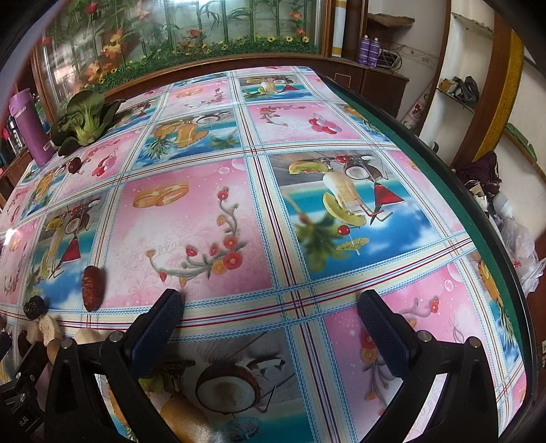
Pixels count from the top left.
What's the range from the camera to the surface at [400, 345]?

62 mm

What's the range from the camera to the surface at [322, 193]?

164 mm

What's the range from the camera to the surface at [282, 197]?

160 mm

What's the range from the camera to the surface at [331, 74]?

989 mm

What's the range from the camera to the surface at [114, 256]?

126 mm

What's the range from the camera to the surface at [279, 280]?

120 mm

